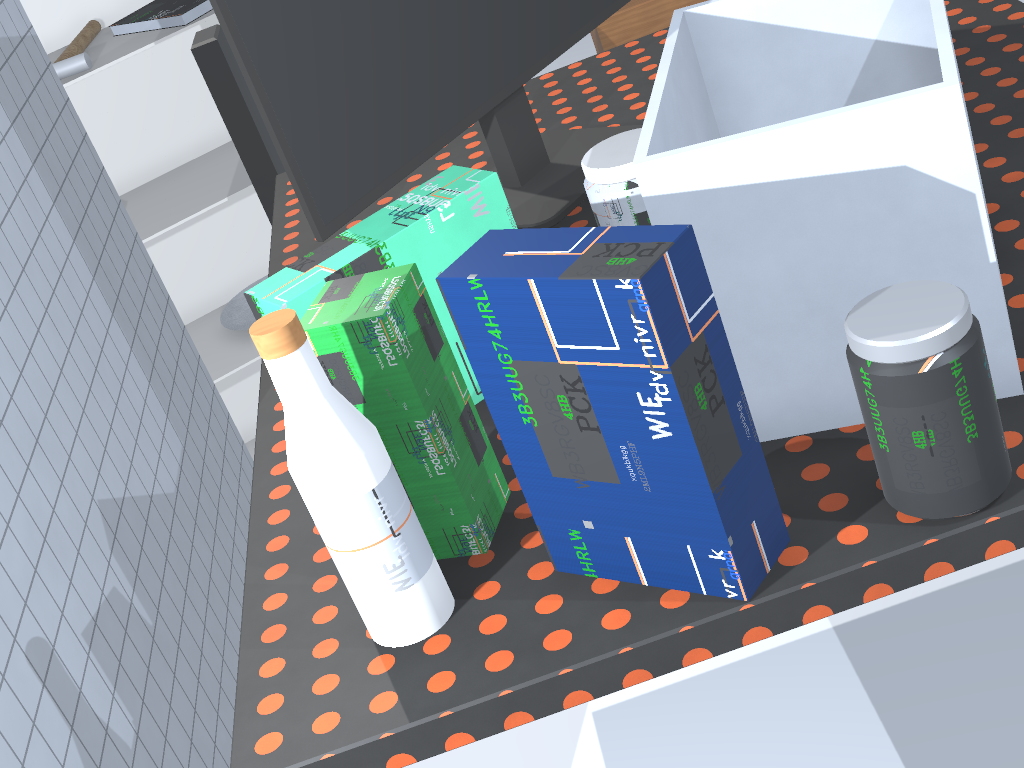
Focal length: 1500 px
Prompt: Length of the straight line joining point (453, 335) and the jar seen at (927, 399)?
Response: 445 mm.

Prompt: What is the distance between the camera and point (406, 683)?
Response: 933 mm.

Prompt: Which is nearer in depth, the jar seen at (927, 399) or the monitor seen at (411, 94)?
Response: The jar.

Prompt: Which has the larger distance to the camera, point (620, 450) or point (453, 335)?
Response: Point (453, 335).

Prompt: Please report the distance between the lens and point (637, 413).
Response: 847 mm.

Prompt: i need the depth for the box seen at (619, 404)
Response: 851 mm.

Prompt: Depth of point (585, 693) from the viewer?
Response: 902 mm.

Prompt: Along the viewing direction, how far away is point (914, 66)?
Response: 1165 mm.

